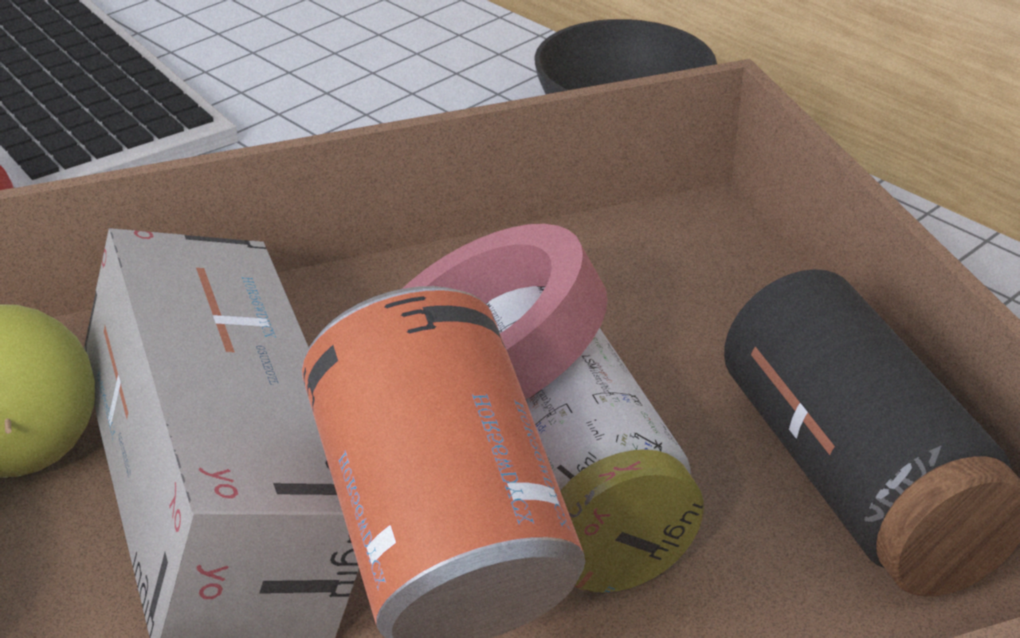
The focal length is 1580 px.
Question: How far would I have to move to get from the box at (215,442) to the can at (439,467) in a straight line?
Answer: 11.0 centimeters

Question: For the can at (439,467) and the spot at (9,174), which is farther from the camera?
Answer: The spot at (9,174)

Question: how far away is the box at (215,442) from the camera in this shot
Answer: 58.9 centimeters

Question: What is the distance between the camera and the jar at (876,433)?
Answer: 62.5 centimeters

